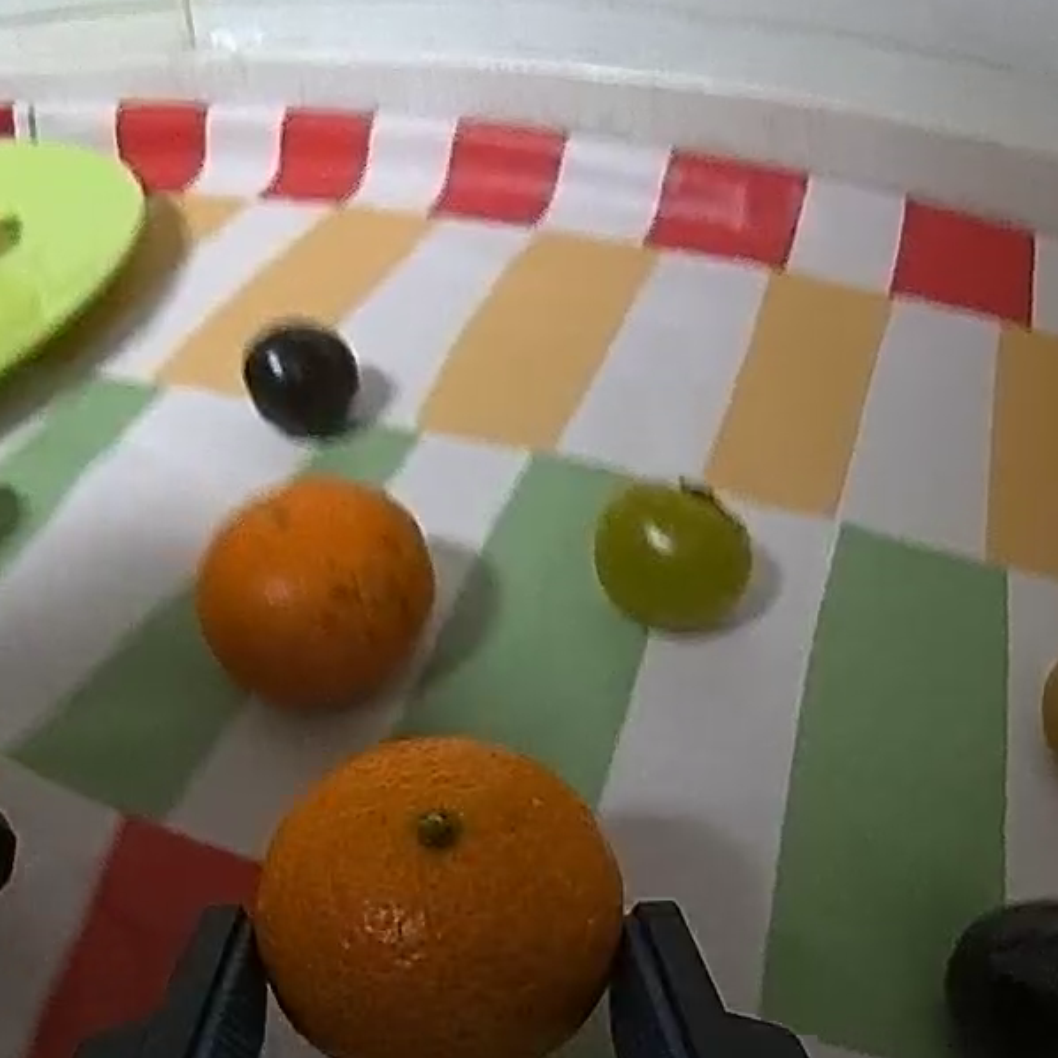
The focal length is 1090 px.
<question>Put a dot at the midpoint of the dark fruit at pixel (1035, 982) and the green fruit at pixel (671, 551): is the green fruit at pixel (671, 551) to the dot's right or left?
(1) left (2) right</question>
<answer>1</answer>
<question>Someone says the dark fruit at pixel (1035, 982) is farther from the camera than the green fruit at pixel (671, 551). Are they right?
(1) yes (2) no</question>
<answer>2</answer>
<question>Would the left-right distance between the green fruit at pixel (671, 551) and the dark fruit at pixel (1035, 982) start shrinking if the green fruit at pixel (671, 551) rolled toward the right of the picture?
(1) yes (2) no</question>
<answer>1</answer>
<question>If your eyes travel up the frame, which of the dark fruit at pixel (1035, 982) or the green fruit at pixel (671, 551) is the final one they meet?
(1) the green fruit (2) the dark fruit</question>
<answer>1</answer>
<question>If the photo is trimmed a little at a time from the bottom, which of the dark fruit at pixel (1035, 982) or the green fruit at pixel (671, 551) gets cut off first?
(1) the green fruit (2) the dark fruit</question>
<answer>2</answer>
